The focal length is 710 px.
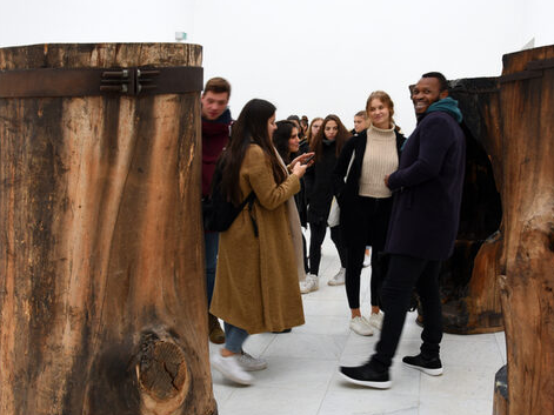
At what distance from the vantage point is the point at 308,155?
3.92 metres

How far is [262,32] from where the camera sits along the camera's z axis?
11392 mm

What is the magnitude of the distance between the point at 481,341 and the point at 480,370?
1.86 feet

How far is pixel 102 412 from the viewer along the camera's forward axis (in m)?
2.40

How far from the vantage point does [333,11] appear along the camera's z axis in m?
11.1

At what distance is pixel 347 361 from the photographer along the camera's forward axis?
13.4 feet

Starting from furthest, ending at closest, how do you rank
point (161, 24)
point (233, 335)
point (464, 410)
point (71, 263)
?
point (161, 24)
point (233, 335)
point (464, 410)
point (71, 263)

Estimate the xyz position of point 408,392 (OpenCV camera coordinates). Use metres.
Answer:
(0.66, 0.93, 3.53)

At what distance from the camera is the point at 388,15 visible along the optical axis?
35.8 ft

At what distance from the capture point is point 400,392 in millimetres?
3533

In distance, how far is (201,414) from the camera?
2.72m

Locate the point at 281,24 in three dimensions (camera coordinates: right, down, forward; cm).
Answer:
(8, -290, 1132)

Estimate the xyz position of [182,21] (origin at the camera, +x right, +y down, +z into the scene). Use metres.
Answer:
(-1.46, -2.90, 11.25)

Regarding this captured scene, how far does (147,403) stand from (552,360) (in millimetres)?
1347

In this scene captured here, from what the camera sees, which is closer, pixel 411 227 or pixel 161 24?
pixel 411 227

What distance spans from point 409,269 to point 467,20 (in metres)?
8.14

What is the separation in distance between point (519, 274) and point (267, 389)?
6.30 ft

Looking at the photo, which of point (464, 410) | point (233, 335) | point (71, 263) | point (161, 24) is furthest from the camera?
point (161, 24)

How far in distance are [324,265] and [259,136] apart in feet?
12.5

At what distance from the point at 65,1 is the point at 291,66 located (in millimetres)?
4307

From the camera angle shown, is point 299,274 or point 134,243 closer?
point 134,243

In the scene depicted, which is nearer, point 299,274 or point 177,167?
point 177,167

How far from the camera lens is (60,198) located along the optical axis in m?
2.35
